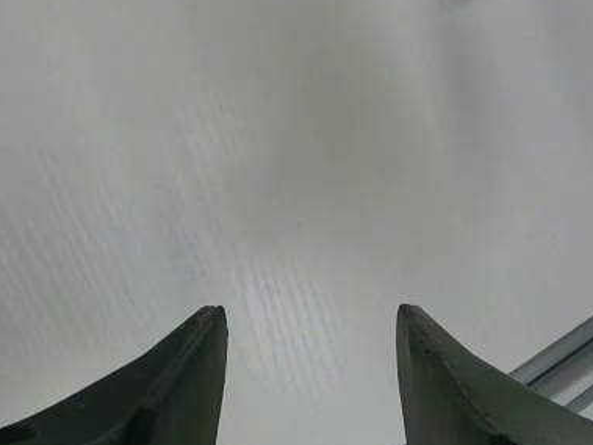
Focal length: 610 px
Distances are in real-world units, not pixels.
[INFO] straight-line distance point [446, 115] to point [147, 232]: 16.5 cm
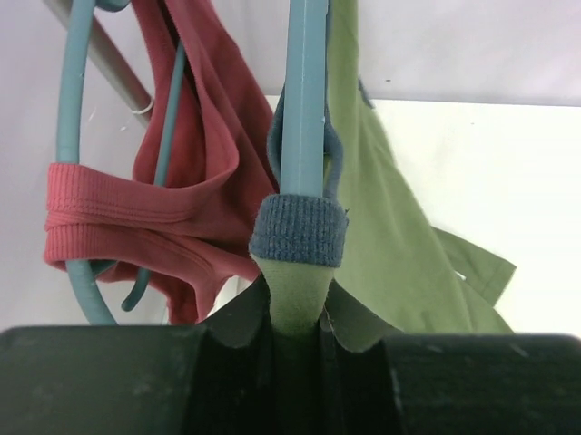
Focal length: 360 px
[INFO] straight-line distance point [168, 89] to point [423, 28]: 45.1 cm
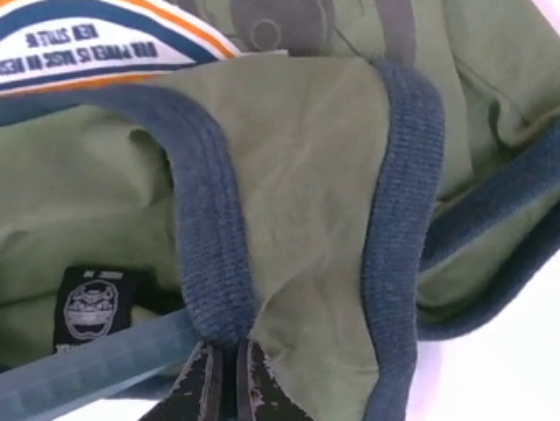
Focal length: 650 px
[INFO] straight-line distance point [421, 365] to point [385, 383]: 8.4 cm
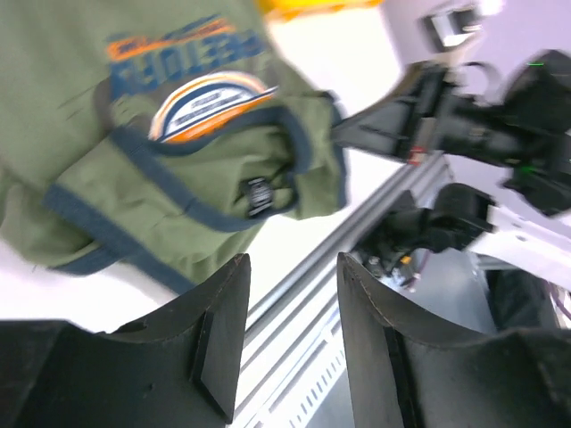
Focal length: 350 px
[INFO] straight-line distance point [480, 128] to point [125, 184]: 33.9 cm
